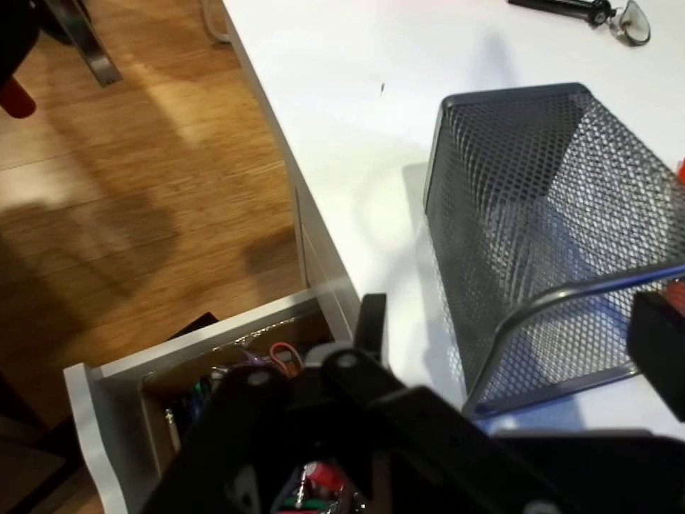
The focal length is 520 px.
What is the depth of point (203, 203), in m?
1.119
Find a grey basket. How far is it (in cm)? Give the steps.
Position in the image: (571, 172)
Endpoints: (571, 84), (628, 376)
Size in the image = √((628 − 571)² + (376 − 84)²) = 298 px
Actual size ≈ 13.5 cm
Distance from the camera = focal length × actual size ÷ size in the image = 520 × 13.5 ÷ 298 = 23.6 cm
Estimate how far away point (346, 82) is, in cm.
31.2
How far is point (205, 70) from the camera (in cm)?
129.6
